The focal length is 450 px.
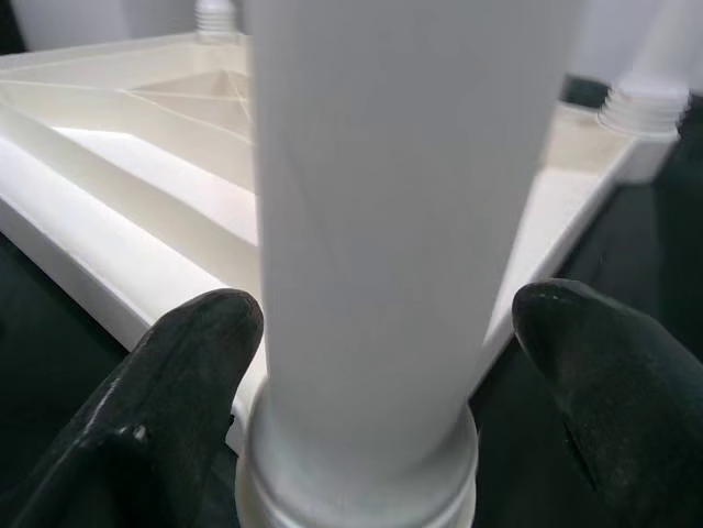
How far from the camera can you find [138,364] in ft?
0.211

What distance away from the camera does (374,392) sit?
72 mm

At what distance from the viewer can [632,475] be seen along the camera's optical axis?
0.062 m

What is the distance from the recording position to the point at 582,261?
209 mm

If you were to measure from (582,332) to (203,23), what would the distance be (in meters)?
0.510

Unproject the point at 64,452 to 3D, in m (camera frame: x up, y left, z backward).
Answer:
(-0.023, 0.035, -0.054)

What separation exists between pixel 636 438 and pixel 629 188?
10.45 inches

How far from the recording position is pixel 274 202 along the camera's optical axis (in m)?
0.062

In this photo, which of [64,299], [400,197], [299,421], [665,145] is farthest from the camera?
[665,145]

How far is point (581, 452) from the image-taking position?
0.071 metres

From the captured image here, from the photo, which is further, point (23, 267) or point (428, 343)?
point (23, 267)

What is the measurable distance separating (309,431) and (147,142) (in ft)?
0.910

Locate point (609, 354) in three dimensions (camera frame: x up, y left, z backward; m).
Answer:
(-0.015, -0.041, -0.070)

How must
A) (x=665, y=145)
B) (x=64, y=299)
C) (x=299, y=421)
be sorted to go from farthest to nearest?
(x=665, y=145) → (x=64, y=299) → (x=299, y=421)

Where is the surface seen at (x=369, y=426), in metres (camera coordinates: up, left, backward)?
(-0.028, -0.003, -0.075)

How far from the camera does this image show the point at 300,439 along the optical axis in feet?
0.261

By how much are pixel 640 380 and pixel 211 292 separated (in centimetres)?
7.5

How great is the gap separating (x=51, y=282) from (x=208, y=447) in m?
0.154

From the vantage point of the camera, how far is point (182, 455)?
0.205 feet

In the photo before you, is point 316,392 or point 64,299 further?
point 64,299

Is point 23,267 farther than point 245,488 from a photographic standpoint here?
Yes

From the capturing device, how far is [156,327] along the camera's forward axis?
0.073 metres
